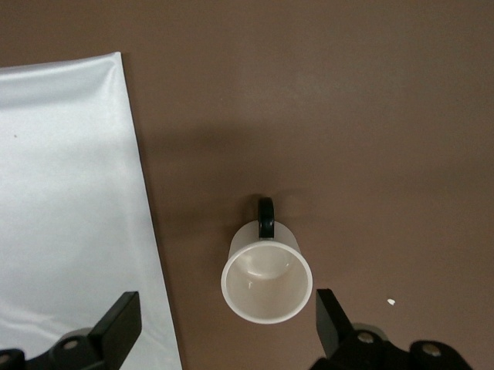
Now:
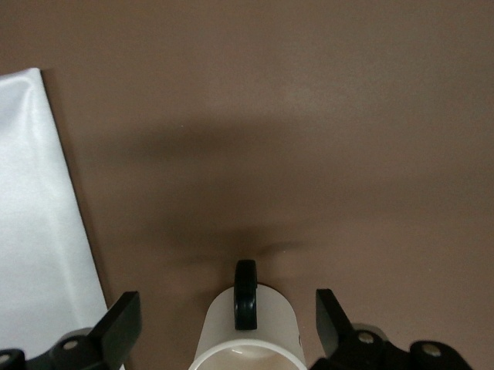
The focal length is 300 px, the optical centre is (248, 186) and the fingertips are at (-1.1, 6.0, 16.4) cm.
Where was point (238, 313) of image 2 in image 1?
[261, 227]
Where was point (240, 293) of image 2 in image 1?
[263, 215]
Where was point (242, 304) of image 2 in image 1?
[265, 223]
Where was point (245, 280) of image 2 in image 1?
[266, 208]
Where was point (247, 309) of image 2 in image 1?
[268, 225]
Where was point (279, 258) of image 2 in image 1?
[289, 201]
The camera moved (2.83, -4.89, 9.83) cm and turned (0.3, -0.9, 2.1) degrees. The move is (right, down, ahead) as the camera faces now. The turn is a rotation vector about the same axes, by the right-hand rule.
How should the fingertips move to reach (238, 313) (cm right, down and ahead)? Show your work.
In image 1: (261, 227)
Lens distortion: small
Corrected for the turn = (261, 227) rotated by (-0.3, 0.9, -2.1) degrees = (267, 228)
Shift in y = 228 − 313 = -85 px
Pixels from centre = 228 − 186 = 42 px
Depth = (focal length × move down − pixels from centre × move ahead) ÷ shift = (300 × (-4.89) − 42 × 9.83) ÷ (-85) = (-1467 − 412.86) ÷ (-85) = -1879.86 ÷ (-85) = 22.1 cm
Right of the camera ≈ -0.8 cm
Down from the camera ≈ 9.5 cm
Offset = (right, down, depth) − fingertips = (-0.8, 9.5, 22.1) − (-1.1, 6.0, 16.4) = (0.3, 3.5, 5.7) cm
If I closed now, would that point be between the fingertips? no
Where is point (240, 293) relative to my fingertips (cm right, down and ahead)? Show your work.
In image 1: (263, 215)
Lens distortion: small
Corrected for the turn = (263, 215) rotated by (-0.3, 0.9, -2.1) degrees = (269, 216)
Shift in y = 216 − 293 = -77 px
Pixels from centre = 216 − 186 = 30 px
Depth = (focal length × move down − pixels from centre × move ahead) ÷ shift = (300 × (-4.89) − 30 × 9.83) ÷ (-77) = (-1467 − 294.9) ÷ (-77) = -1761.9 ÷ (-77) = 22.9 cm
Right of the camera = (x − centre x) × depth ÷ focal length = (240 − 248) × 22.9 ÷ 300 = -0.6 cm
Down from the camera = (y − centre y) × depth ÷ focal length = (293 − 186) × 22.9 ÷ 300 = 8.2 cm
Offset = (right, down, depth) − fingertips = (-0.6, 8.2, 22.9) − (-1.1, 6.0, 16.4) = (0.5, 2.2, 6.5) cm
If I closed now, would that point be between the fingertips? no
